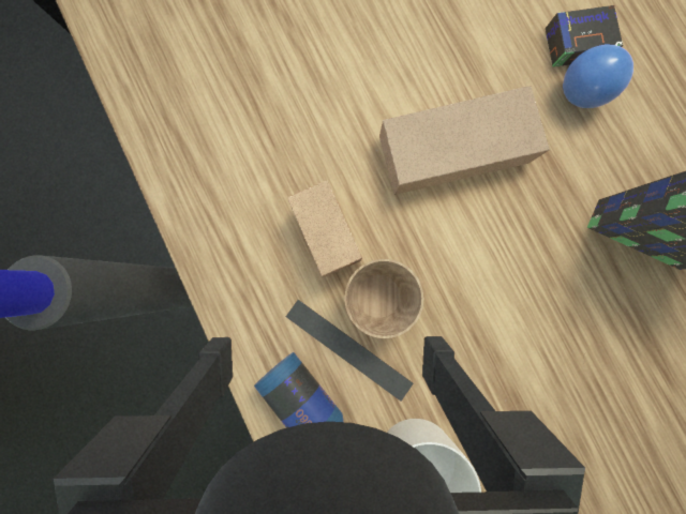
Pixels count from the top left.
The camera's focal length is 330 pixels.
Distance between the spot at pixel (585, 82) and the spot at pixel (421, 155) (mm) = 205 millimeters
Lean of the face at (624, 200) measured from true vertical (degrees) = 0°
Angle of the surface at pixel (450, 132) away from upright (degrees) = 90°
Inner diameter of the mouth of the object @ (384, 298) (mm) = 78 millimeters
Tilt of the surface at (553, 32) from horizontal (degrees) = 90°
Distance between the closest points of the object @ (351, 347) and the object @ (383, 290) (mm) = 32 millimeters
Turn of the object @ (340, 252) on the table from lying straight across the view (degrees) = 66°
